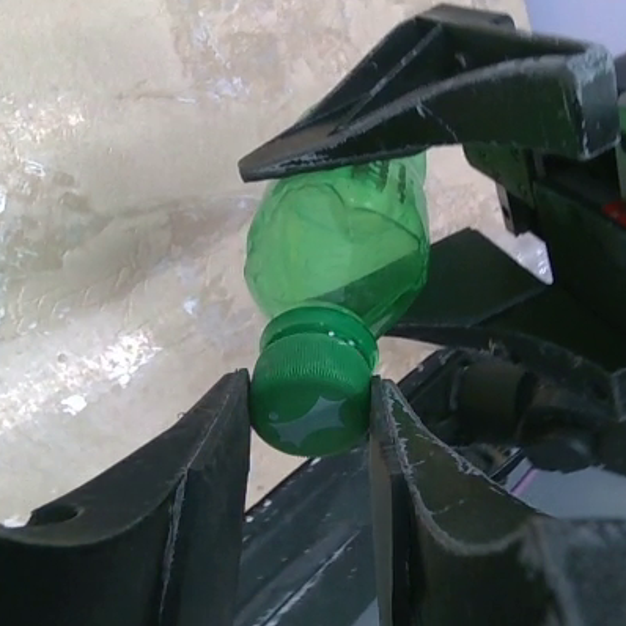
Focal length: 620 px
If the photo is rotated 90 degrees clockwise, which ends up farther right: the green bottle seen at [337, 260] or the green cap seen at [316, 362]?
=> The green bottle
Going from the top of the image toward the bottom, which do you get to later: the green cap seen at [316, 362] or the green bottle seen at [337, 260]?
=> The green cap
